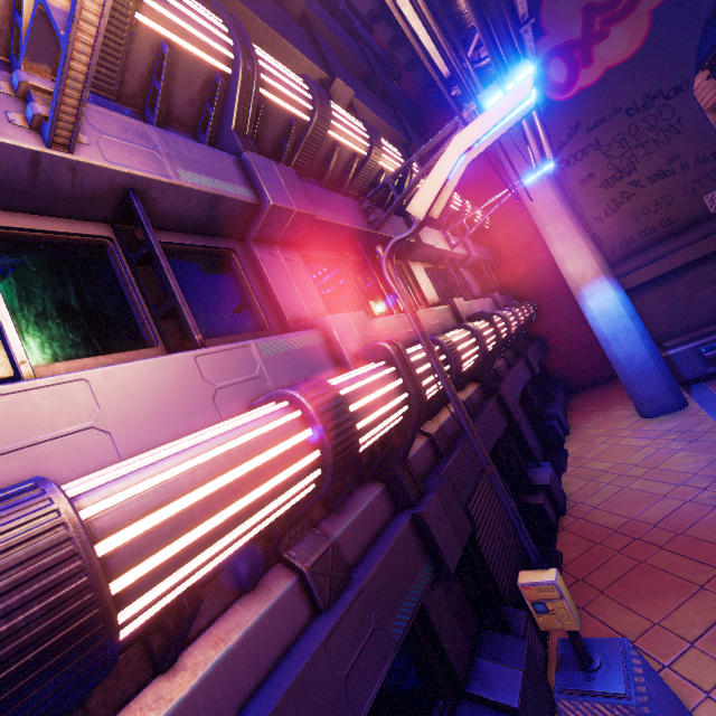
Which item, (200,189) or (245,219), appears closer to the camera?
(200,189)

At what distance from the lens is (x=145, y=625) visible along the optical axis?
2021 millimetres

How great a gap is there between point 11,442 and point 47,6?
106 inches

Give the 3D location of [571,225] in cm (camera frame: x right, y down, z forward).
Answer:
(721, -449, 1212)

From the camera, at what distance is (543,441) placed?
11711 millimetres

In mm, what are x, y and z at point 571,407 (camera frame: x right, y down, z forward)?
(8748, 2044, 14695)

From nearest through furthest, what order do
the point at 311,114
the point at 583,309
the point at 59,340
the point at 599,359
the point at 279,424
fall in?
the point at 279,424 → the point at 59,340 → the point at 311,114 → the point at 583,309 → the point at 599,359

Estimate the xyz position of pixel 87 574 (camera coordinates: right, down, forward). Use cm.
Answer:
(-101, 81, 134)

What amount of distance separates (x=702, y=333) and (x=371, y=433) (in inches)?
526

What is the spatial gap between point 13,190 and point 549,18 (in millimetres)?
18046

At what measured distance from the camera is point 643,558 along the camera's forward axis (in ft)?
19.2

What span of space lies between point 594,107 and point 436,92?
6.82m

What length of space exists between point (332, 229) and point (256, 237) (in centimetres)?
160

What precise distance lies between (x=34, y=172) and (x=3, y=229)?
19.6 inches

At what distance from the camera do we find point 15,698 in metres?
1.13

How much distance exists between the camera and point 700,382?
439 inches

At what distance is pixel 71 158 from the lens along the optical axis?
2.71 m

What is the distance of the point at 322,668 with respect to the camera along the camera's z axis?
8.29 feet

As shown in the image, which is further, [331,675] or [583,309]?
[583,309]

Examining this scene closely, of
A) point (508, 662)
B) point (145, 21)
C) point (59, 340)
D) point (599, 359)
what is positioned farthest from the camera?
point (599, 359)

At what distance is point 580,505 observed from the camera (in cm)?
805

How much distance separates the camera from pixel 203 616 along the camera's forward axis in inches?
98.8

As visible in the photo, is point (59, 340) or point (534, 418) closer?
point (59, 340)
